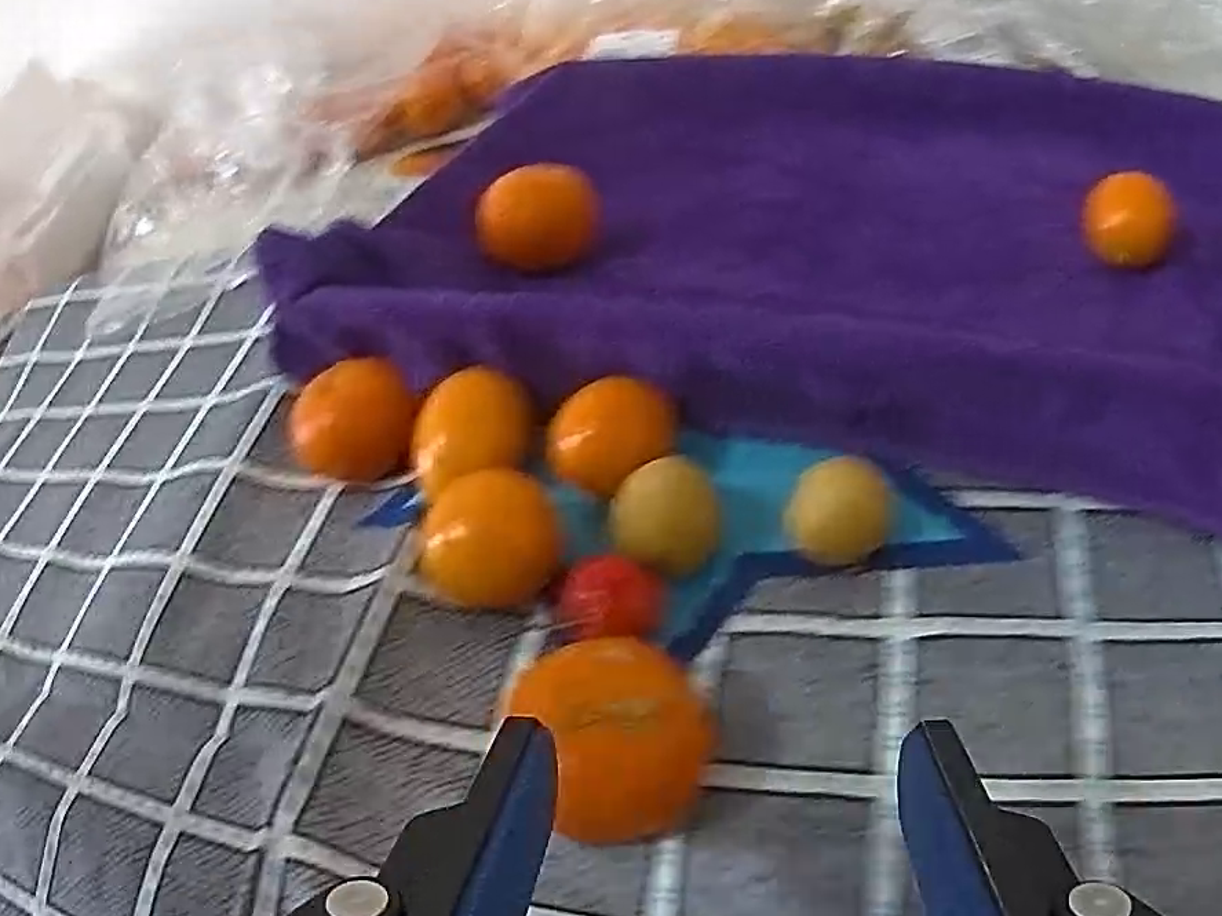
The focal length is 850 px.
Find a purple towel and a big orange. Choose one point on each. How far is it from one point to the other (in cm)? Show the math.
Purple towel: at (916, 302), depth ≈ 26.0 cm
Big orange: at (623, 736), depth ≈ 15.1 cm
Offset across the image ≈ 13.5 cm
Depth offset = 26.0 − 15.1 = 10.9 cm
Distance = √(offset across the image² + depth offset²) = √(13.5² + 10.9²) = 17.4 cm
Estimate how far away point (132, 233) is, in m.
0.35
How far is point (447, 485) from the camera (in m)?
0.21
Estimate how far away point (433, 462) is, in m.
0.21
